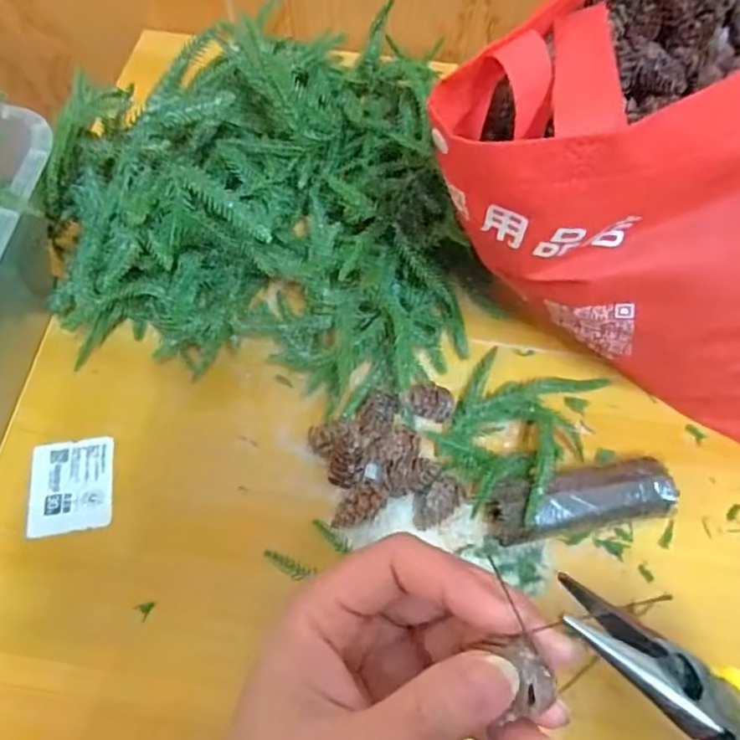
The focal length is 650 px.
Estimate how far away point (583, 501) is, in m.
0.36
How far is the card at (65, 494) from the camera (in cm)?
39.9
